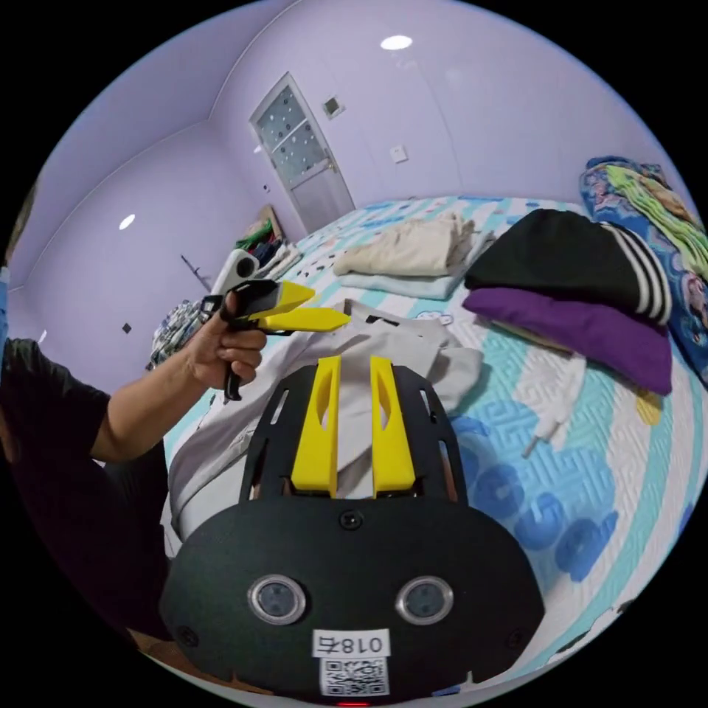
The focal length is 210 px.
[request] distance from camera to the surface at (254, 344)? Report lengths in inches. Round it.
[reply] 8
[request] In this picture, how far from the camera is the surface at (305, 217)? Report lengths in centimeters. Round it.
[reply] 205
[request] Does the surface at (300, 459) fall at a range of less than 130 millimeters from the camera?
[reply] Yes
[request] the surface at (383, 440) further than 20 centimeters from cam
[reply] No
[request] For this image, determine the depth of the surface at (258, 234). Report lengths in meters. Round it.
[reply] 2.21
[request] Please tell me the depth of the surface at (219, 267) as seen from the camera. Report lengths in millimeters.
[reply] 2384
